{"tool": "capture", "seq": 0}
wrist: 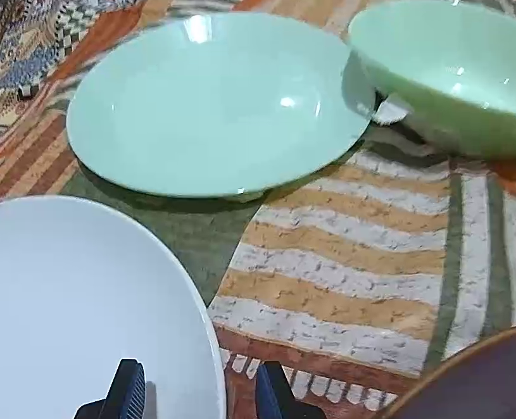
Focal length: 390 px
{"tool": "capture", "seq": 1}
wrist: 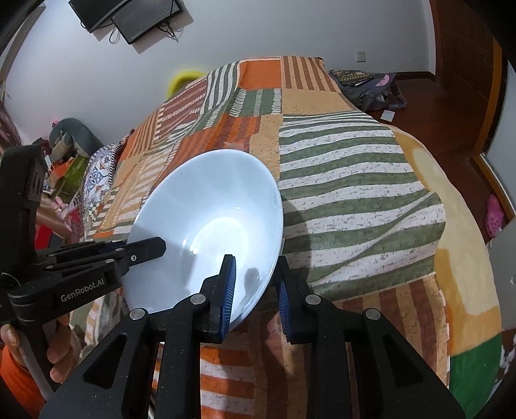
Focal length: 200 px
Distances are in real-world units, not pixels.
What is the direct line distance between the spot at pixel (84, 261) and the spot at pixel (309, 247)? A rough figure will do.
16 cm
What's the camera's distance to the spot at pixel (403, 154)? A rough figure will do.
15 cm
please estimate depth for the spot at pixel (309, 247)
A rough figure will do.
14 cm
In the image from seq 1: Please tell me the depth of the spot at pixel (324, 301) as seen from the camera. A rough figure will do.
7 cm
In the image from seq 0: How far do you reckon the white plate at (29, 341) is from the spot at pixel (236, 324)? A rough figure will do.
9 cm
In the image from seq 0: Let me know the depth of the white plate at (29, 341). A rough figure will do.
13 cm
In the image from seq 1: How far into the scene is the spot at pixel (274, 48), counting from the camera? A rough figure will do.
97 cm
